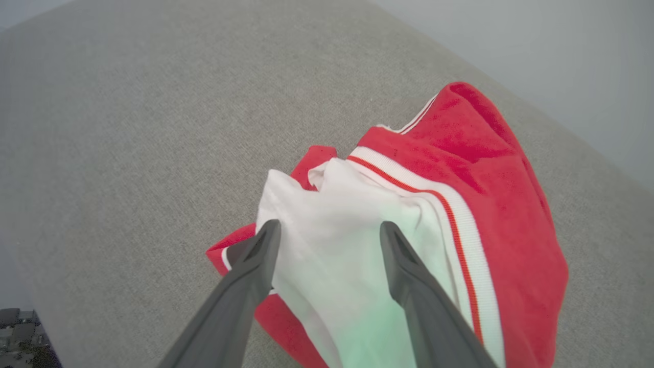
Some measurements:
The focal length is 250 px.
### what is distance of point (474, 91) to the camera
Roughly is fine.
19 cm

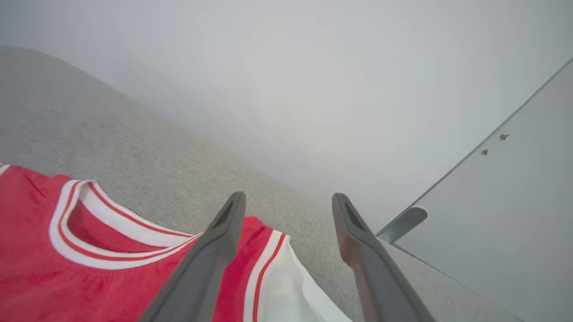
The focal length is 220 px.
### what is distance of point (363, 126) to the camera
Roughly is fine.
40 cm

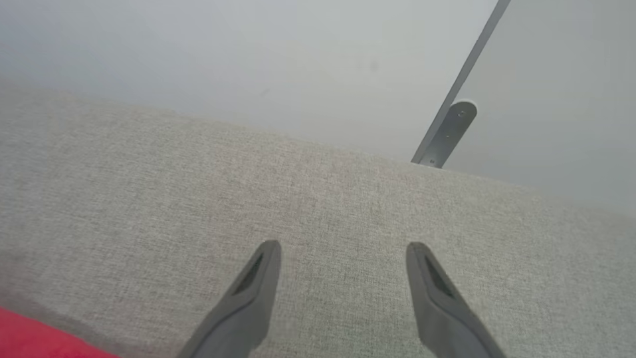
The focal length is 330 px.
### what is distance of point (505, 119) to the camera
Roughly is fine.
51 cm

